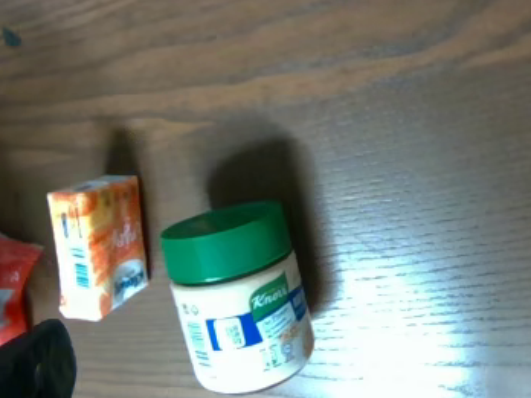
Query: If a spotlight crossed the photo starting at the right edge, would it light the box at (95, 209) after or before lighting the centre?
Result: after
Query: If air were blown at the box at (95, 209) from the photo's middle outward, which way would the box at (95, 209) be pushed, right or left?
Result: left
